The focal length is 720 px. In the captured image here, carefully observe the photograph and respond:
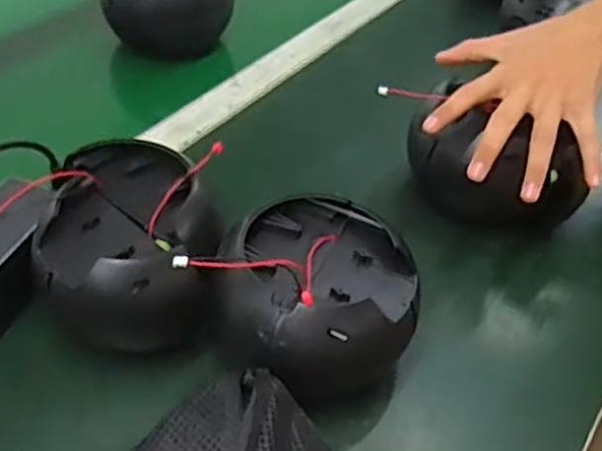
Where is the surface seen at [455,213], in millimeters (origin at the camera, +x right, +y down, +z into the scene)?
(124, -10, 571)

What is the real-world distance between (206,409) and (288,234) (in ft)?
0.410

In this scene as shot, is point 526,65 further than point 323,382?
Yes

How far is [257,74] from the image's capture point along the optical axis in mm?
728

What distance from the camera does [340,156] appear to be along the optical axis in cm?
66.2

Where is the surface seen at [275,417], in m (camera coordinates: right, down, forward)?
(-0.014, 0.106, 0.396)

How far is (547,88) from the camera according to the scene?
0.536 meters

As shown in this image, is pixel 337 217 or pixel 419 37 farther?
pixel 419 37

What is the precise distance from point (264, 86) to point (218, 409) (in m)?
0.401

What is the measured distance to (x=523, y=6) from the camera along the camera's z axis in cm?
73.4

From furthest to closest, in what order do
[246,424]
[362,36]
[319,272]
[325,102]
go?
[362,36]
[325,102]
[319,272]
[246,424]

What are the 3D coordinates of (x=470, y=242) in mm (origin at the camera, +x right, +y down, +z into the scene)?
(135, 14, 567)

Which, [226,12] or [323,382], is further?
[226,12]

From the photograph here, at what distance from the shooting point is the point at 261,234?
459 millimetres

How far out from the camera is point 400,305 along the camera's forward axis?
42.9 cm

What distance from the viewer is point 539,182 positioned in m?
0.518

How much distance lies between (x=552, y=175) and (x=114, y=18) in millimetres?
456

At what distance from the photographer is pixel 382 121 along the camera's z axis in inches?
27.53

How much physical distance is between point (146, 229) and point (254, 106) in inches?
10.18

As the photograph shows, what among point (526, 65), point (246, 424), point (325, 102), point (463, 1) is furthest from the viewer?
point (463, 1)

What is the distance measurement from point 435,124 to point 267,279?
19.3 cm

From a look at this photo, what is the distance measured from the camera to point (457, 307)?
0.525 metres

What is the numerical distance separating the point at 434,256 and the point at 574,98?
160 millimetres
